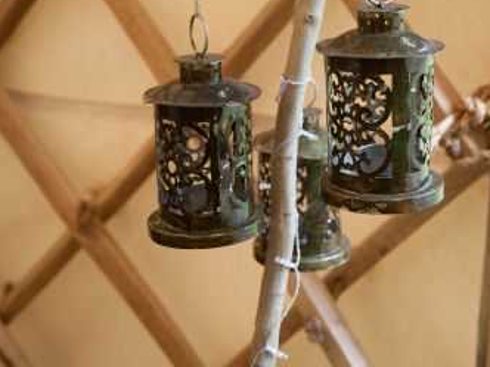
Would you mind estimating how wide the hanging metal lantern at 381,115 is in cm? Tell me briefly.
Around 8.0cm, I'd say.
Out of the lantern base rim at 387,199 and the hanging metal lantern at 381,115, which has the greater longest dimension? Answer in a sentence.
my pick is the hanging metal lantern
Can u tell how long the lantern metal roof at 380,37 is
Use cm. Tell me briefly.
9.3cm end to end.
